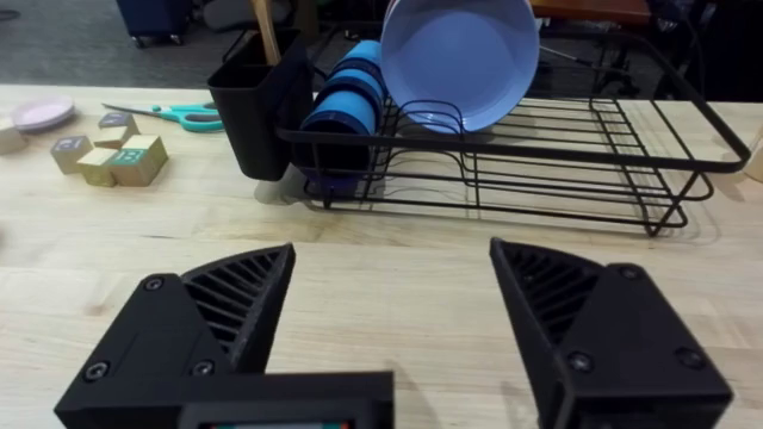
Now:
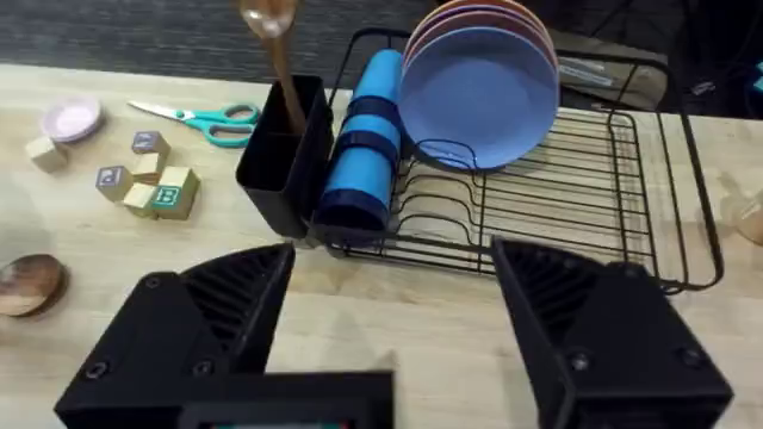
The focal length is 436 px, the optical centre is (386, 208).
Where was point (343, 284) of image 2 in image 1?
[324, 232]
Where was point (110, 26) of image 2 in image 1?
hidden
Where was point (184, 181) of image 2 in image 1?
[150, 145]
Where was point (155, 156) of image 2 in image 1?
[123, 129]
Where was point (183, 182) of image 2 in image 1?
[149, 146]
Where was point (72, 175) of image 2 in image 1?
[27, 156]
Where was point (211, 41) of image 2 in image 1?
hidden
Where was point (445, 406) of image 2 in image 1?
[454, 343]
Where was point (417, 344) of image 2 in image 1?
[414, 283]
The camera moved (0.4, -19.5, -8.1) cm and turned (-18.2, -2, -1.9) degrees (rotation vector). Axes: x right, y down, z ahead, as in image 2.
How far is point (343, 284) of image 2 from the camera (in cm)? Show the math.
In image 1: (324, 232)
Lens distortion: small
Without the rotation = (324, 232) rotated by (18.2, 2, 1.9) degrees = (339, 89)
Shift in y = 89 - 284 = -195 px
Pixels from centre = 89 - 208 = -119 px
Depth = (focal length · move down - pixels from centre · move ahead) / shift = (436 · (-19.5) - (-119) · (-8.1)) / (-195) = (-8502 - 963.9) / (-195) = -9465.9 / (-195) = 48.5 cm
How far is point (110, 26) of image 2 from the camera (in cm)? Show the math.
In image 1: hidden, so can't triangulate
Depth ≈ 214.3 cm
